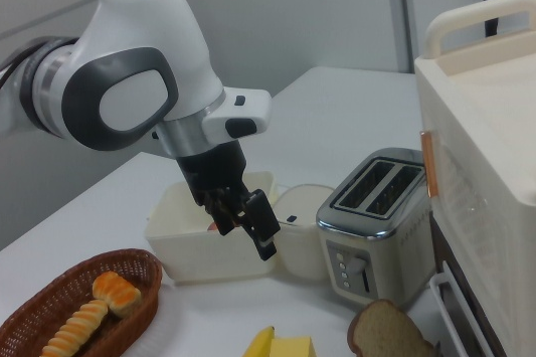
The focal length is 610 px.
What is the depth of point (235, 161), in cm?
69.3
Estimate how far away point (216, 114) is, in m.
0.640
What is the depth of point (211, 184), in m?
0.689
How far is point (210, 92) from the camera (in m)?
0.639
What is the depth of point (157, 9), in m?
0.577
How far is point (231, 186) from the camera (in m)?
0.698
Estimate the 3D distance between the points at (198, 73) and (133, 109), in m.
0.088
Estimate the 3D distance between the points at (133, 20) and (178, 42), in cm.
4.8
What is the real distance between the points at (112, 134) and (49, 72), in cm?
8.4
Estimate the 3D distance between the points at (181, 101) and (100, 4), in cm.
11.9
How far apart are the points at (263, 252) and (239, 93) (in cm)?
19.8
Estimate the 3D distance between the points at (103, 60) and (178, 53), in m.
0.077
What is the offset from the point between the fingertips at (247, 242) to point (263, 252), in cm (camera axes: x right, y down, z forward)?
2.3, 0.8, -4.6
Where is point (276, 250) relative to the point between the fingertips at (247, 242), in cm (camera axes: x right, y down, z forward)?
3.8, 0.5, -4.4
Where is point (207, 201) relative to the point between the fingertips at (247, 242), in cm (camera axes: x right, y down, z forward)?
-4.8, -5.4, -3.1
